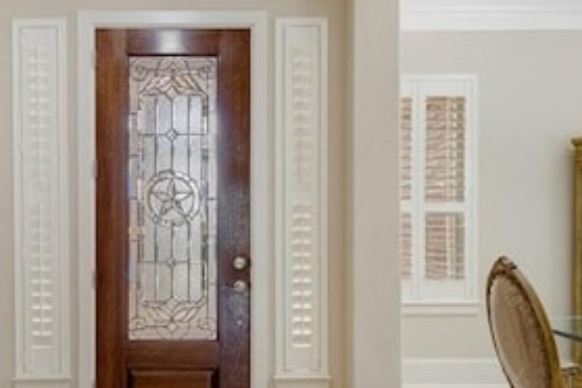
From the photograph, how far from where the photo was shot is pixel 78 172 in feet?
11.8

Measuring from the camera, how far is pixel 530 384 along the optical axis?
109 inches

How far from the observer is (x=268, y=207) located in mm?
3731

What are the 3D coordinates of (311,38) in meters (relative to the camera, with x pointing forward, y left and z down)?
(3.80, -0.09, -0.84)

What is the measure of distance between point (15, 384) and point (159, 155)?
146 centimetres

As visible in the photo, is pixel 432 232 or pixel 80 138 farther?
pixel 432 232

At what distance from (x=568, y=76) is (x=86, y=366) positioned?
159 inches

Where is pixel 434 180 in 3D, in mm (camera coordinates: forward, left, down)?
(5265, -1026, -91)

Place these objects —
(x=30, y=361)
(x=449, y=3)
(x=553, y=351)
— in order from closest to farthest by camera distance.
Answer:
1. (x=553, y=351)
2. (x=30, y=361)
3. (x=449, y=3)

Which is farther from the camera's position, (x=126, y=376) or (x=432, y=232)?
(x=432, y=232)

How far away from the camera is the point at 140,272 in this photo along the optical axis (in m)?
3.66

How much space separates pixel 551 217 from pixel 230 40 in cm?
290

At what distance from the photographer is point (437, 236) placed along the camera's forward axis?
5262 mm

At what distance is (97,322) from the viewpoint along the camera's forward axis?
3581 mm

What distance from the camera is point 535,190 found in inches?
211

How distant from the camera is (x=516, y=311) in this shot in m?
2.76

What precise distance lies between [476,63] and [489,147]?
0.62m

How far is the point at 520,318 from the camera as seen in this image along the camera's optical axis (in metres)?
2.74

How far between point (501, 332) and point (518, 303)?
26 cm

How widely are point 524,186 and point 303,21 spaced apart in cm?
241

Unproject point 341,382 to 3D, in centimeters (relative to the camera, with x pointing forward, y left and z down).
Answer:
(375, -26, 103)

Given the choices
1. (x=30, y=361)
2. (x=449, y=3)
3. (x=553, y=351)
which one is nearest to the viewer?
(x=553, y=351)
